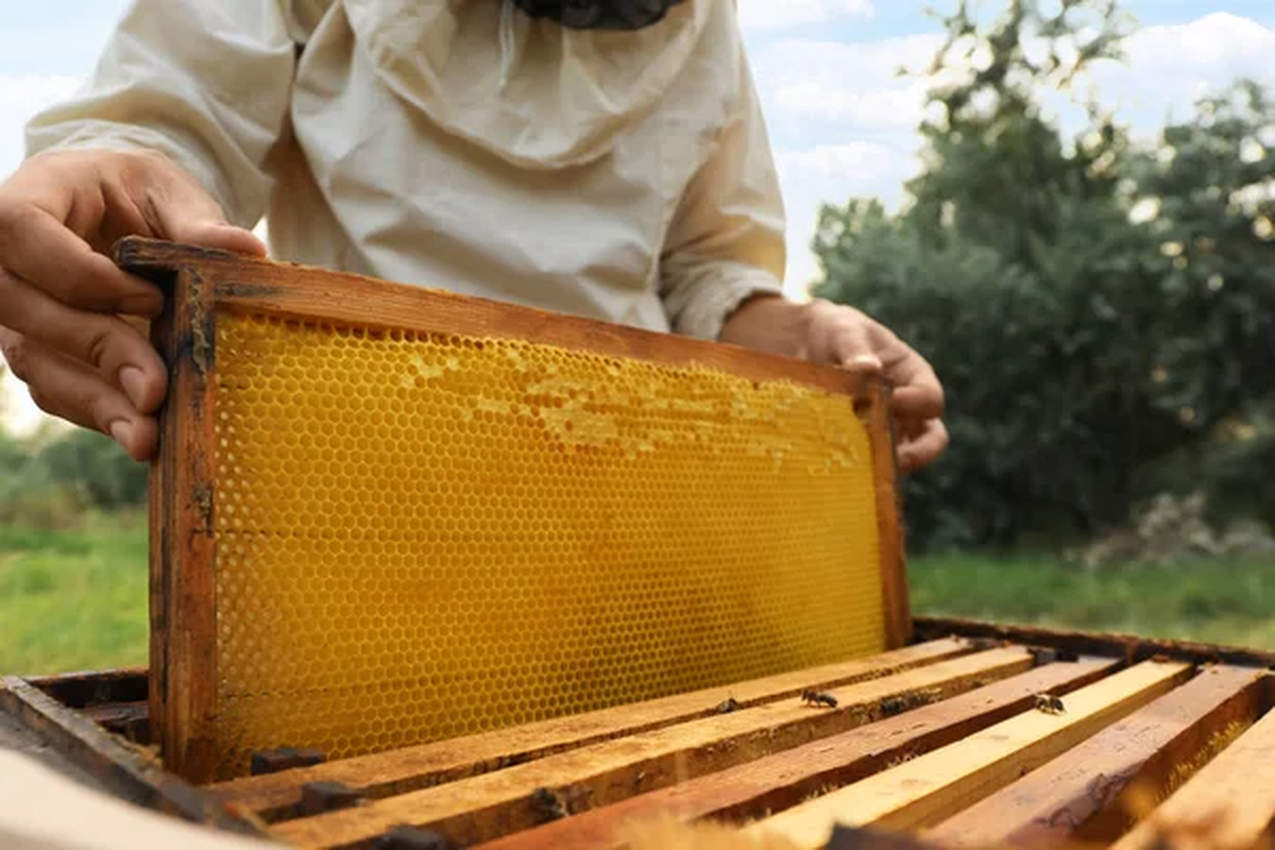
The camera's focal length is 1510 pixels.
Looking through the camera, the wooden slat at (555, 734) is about 77.9 cm away.
